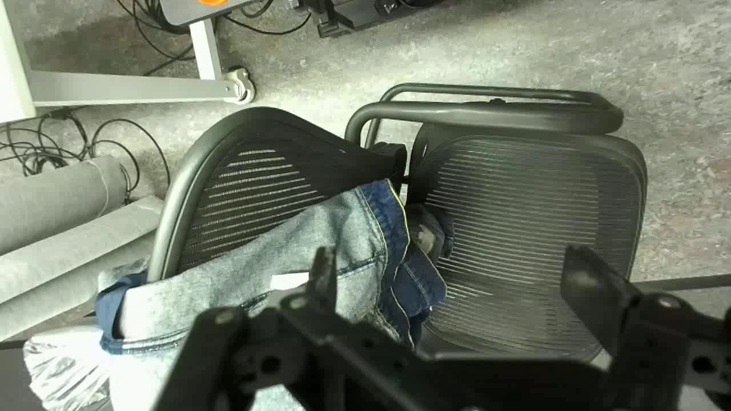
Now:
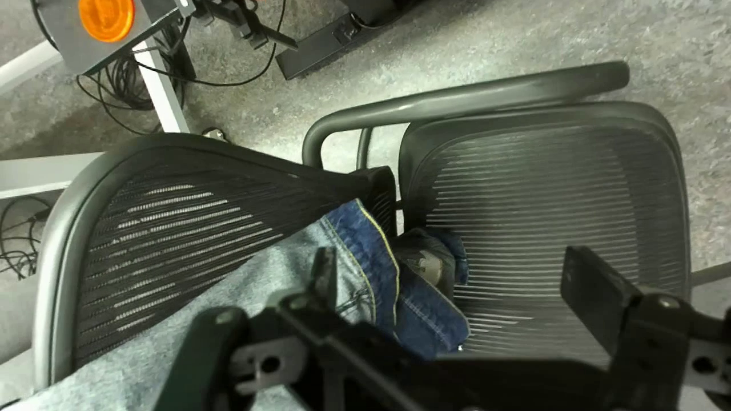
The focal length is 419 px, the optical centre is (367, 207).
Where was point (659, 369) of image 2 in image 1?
on the gripper
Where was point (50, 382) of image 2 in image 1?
[161, 277]
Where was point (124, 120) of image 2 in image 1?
[152, 38]
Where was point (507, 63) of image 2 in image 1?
[526, 67]
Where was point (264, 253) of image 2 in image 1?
[312, 208]
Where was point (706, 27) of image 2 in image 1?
[704, 74]
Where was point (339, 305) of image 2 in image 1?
[363, 260]
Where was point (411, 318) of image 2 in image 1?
[405, 278]
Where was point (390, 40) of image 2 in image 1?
[424, 20]
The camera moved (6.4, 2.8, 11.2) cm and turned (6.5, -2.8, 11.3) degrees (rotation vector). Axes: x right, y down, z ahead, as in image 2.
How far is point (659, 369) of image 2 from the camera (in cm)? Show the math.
In image 1: it moves with the camera, so can't triangulate
Depth ~ 8.3 cm
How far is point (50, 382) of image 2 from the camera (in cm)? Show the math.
In image 1: (161, 277)
Lens distortion: small
Without the rotation = (161, 277) rotated by (-6.5, 2.8, -11.3) degrees = (202, 362)
Parallax in x = 202 - 50 = 152 px
Pixels from centre = 202 - 367 = -165 px
Depth = (focal length * move right - pixels from centre * move ahead) / parallax = (419 * 6.4 - (-165) * 11.2) / 152 = (2681.6 - (-1848)) / 152 = 4529.6 / 152 = 29.8 cm
